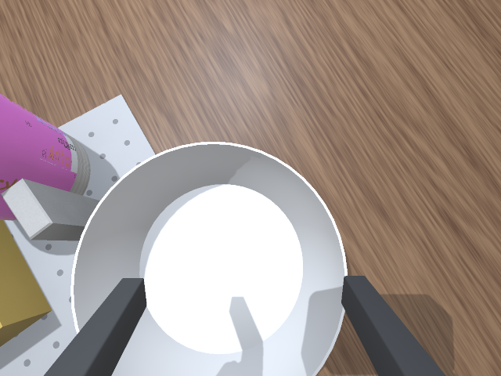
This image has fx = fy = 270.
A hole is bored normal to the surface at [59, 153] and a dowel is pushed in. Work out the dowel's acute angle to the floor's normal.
90 deg

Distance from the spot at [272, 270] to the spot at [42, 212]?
5.1 inches

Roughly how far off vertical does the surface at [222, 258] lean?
90 deg

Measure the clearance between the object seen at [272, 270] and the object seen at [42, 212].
0.3 inches

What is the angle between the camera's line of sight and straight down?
12 deg

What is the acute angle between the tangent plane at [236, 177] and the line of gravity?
16 deg

